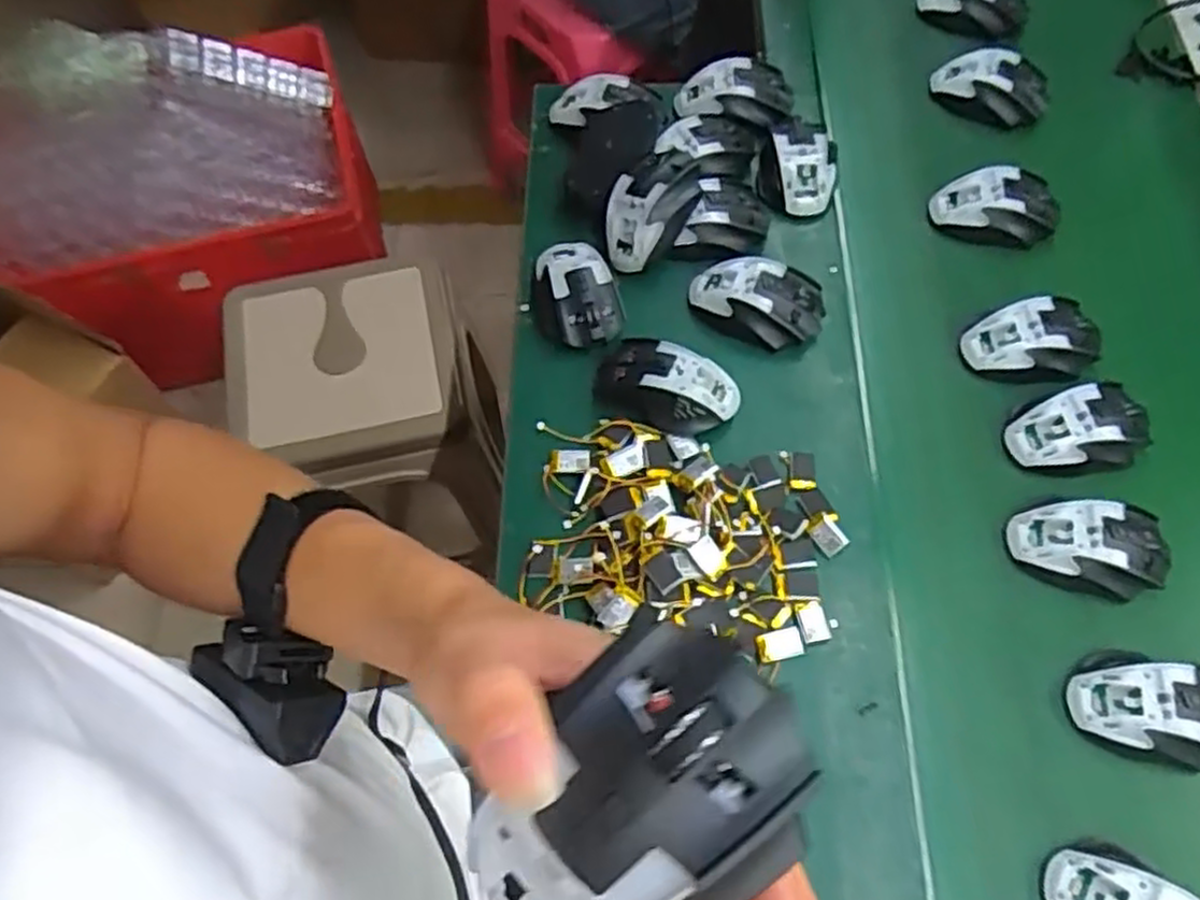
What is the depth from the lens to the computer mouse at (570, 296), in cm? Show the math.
Opposite edges: (576, 242), (576, 350)
Actual size across the line of sight ≈ 9.7 cm
Size in pixels = 350 − 242 = 108 px
Focal length ≈ 810 px
Depth = focal length × actual size / size in pixels = 810 × 9.7 / 108 = 72.7 cm
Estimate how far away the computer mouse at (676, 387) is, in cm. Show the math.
Opposite edges: (599, 363), (738, 412)
Actual size across the line of sight ≈ 12.4 cm
Size in pixels = √((738 − 599)² + (412 − 363)²) = 147 px
Depth = focal length × actual size / size in pixels = 810 × 12.4 / 147 = 68.3 cm
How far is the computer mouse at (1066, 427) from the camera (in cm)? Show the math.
Opposite edges: (1001, 437), (1149, 422)
Actual size across the line of sight ≈ 12.2 cm
Size in pixels = √((1149 − 1001)² + (437 − 422)²) = 149 px
Depth = focal length × actual size / size in pixels = 810 × 12.2 / 149 = 66.3 cm
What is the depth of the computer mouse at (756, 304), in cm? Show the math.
Opposite edges: (693, 278), (822, 328)
Actual size across the line of sight ≈ 12.2 cm
Size in pixels = √((822 − 693)² + (328 − 278)²) = 138 px
Depth = focal length × actual size / size in pixels = 810 × 12.2 / 138 = 71.6 cm
